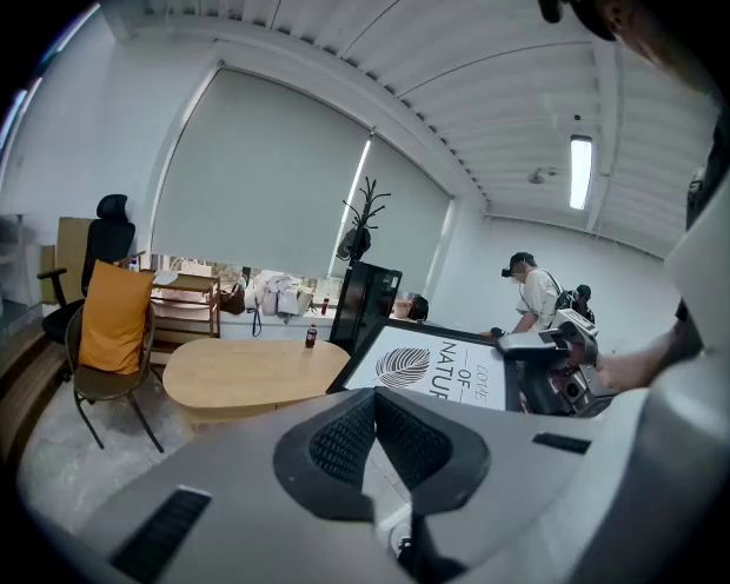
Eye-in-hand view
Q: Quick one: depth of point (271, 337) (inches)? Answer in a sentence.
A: The estimated depth of point (271, 337) from the camera is 62.3 in.
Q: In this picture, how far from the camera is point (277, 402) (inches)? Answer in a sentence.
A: Point (277, 402) is at a depth of 24.2 in.
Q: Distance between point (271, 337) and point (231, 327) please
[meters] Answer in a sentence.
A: The real-world distance between point (271, 337) and point (231, 327) is approximately 0.381 m.
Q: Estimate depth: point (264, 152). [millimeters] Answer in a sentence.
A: Point (264, 152) sits 1233 mm from the camera.
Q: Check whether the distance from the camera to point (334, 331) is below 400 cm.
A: Yes
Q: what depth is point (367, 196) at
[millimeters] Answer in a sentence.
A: From where the picture was taken, point (367, 196) is about 1393 mm away.
